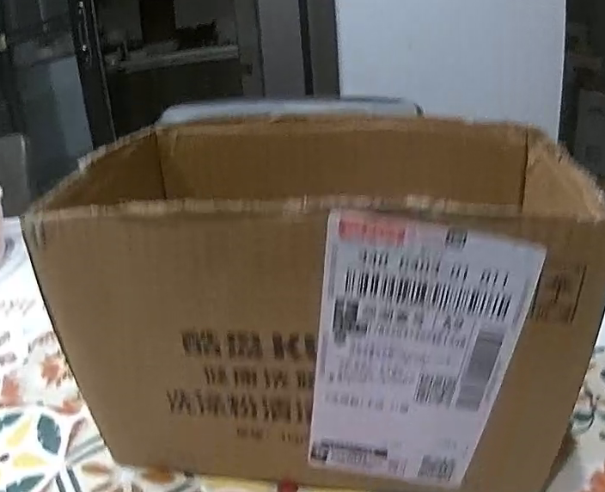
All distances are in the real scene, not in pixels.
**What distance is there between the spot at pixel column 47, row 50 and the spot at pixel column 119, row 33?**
Roughly 693 mm.

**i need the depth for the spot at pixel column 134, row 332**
It's roughly 211 mm from the lens.

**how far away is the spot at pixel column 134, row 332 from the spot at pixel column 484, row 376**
142 mm or so.

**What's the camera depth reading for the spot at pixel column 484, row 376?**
Close to 191 mm.

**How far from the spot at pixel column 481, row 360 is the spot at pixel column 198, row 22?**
Straight line: 3733 mm.

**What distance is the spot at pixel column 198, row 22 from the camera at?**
Depth: 3451 mm.

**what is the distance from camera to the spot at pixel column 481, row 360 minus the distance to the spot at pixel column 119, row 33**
Roughly -3346 mm.

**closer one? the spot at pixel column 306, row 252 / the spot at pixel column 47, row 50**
The spot at pixel column 306, row 252 is nearer.

